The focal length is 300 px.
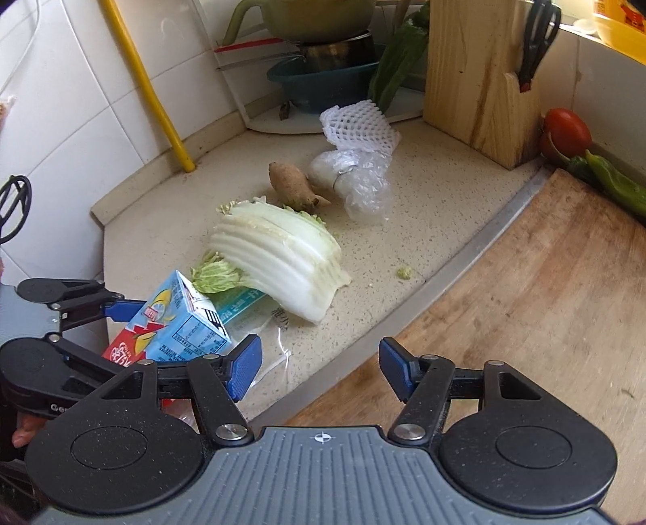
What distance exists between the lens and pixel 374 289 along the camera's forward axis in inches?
9.06

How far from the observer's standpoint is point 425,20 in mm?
259

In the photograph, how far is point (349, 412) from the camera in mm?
157

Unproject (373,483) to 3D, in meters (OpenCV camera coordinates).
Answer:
(0.009, 0.036, 0.043)

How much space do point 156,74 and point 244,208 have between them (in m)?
0.335

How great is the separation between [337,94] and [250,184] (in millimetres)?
179

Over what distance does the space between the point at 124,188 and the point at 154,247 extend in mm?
183

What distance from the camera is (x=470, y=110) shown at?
0.919 ft

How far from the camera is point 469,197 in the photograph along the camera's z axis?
26.6cm

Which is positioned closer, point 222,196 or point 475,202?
point 475,202

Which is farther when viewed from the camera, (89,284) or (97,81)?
(97,81)

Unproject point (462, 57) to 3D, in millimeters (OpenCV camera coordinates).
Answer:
(150, -229, 238)

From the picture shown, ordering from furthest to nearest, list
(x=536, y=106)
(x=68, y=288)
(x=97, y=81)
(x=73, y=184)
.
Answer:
(x=73, y=184), (x=97, y=81), (x=536, y=106), (x=68, y=288)

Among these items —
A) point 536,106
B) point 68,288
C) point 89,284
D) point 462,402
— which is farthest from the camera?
point 536,106

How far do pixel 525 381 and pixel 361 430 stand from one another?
5.1cm

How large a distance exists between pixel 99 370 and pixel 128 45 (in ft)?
1.481

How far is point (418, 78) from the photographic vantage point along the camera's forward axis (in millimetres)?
379

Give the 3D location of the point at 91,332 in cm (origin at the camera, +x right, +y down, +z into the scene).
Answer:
(-50.6, 13.1, 52.5)

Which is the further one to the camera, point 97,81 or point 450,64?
point 97,81

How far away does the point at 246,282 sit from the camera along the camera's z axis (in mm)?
214

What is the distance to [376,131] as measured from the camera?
322 mm

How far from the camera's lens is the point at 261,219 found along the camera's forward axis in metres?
0.231

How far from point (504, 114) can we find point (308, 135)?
0.270m
